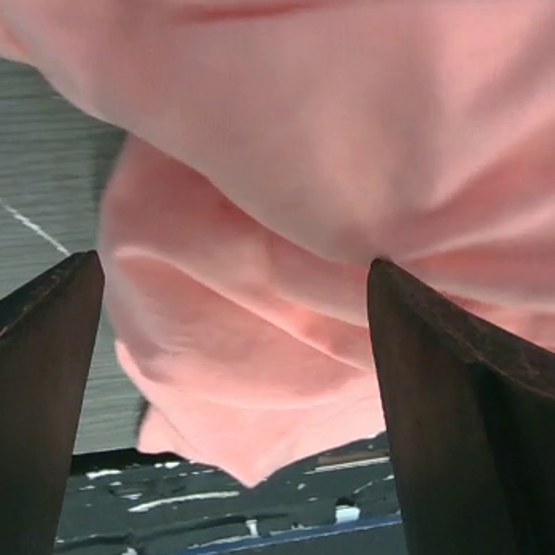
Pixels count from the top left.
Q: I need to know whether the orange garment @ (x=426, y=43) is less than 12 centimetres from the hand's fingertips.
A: Yes.
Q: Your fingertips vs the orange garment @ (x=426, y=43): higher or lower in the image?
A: Lower.
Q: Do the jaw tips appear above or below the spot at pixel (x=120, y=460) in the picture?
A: Above.
